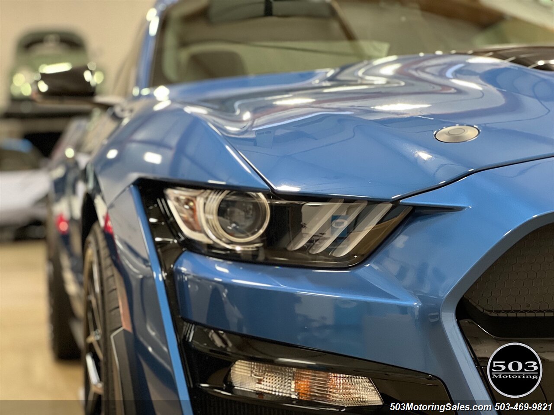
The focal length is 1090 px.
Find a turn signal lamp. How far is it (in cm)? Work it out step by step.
Pixel: (304, 384)
Edge pixels: (230, 373), (380, 395)
Size in pixels = √((380 − 230)² + (395 − 373)²) = 152 px
Actual size ≈ 27.6 cm
Distance = focal length × actual size ÷ size in pixels = 1090 × 27.6 ÷ 152 = 197.9 cm
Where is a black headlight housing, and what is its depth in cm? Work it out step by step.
Pixel: (278, 225)
Edge pixels: (168, 218), (389, 231)
Size in pixels = √((389 − 168)² + (231 − 218)²) = 221 px
Actual size ≈ 41.7 cm
Distance = focal length × actual size ÷ size in pixels = 1090 × 41.7 ÷ 221 = 205.7 cm
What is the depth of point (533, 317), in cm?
192.2
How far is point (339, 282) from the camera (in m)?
1.964
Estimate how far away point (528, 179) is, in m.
1.913
